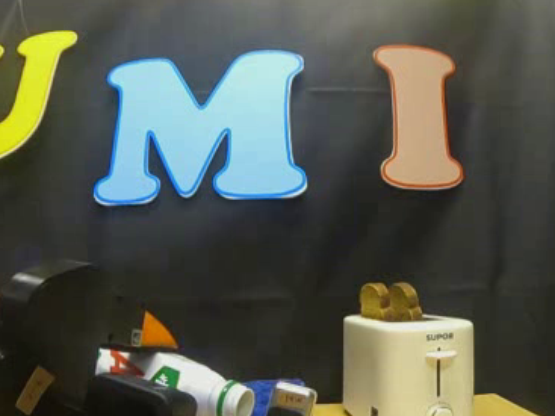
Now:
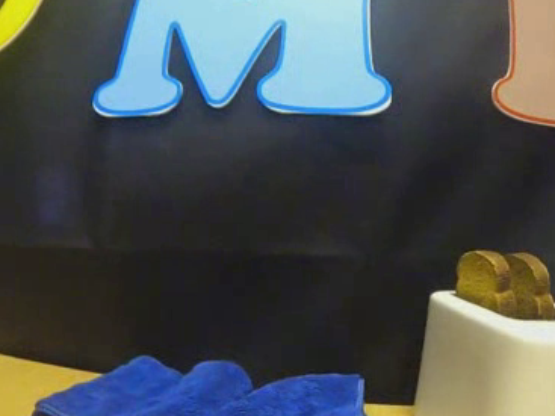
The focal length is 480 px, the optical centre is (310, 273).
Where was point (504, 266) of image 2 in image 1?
[385, 291]
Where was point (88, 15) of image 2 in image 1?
[79, 116]
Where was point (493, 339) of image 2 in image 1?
[375, 335]
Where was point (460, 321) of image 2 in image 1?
[358, 330]
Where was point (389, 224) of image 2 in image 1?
[312, 272]
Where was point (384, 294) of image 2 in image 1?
[315, 325]
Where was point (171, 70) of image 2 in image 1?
[151, 169]
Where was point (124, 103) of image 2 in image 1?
[118, 195]
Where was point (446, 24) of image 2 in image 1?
[346, 121]
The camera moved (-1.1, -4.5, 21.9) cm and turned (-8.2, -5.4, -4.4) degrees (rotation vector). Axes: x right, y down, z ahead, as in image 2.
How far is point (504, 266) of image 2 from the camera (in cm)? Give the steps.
In image 1: (385, 291)
Lens distortion: too large to triangulate
Depth by eye ≈ 39.0 cm
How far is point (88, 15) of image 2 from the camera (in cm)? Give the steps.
In image 1: (79, 116)
Lens distortion: too large to triangulate
Depth by eye ≈ 51.1 cm
